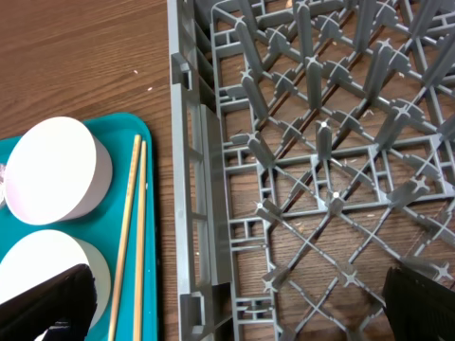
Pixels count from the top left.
> How far in the gripper's pointing direction does the white bowl @ column 58, row 170 lie beyond the fingertips?
A: 1.20 m
B: 0.25 m
C: 2.63 m
D: 0.55 m
B
> Tell me the sideways offset of the white bowl @ column 58, row 170 relative to the end effector.
A: left: 0.21 m
B: right: 0.21 m
A
